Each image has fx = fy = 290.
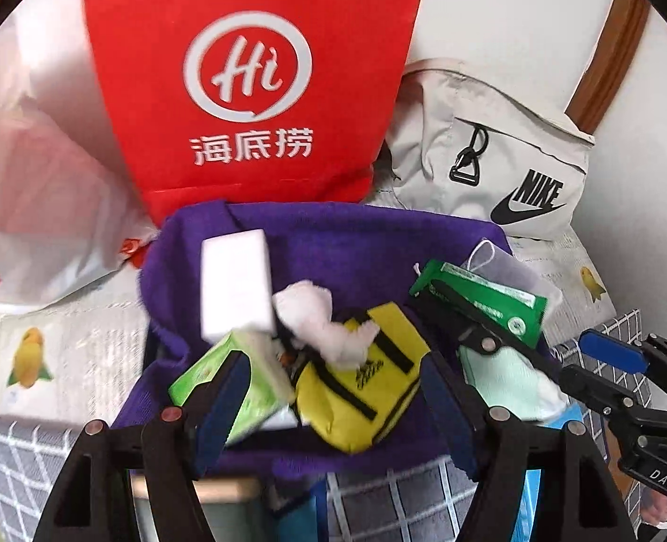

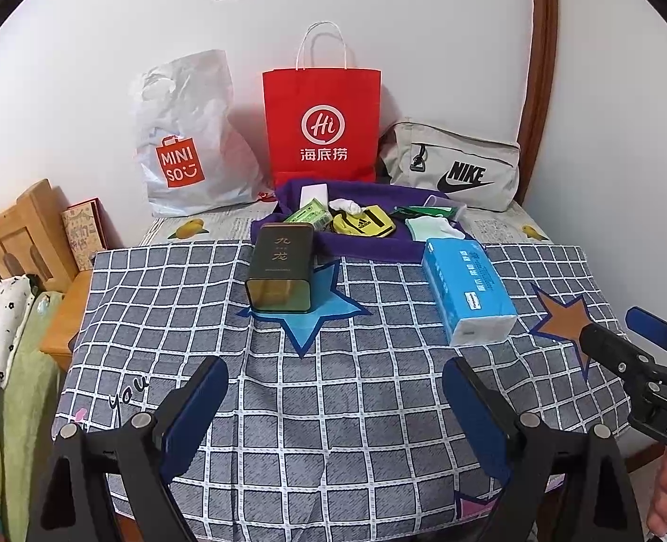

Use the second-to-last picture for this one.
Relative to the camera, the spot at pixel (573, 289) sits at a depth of 30 centimetres.
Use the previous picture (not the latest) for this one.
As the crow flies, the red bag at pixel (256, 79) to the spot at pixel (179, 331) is 18 centimetres.
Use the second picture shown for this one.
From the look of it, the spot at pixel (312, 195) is 54 centimetres from the camera.
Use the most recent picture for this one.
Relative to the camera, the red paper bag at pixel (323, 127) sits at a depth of 53 centimetres.
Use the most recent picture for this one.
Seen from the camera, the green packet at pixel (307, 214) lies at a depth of 46 centimetres.
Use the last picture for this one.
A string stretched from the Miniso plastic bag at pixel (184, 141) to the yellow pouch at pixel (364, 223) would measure 35 centimetres.
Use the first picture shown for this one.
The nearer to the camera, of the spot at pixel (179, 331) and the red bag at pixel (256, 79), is the red bag at pixel (256, 79).
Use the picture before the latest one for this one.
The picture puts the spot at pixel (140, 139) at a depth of 17 centimetres.
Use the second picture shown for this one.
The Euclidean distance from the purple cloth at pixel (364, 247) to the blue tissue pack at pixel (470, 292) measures 18 centimetres.
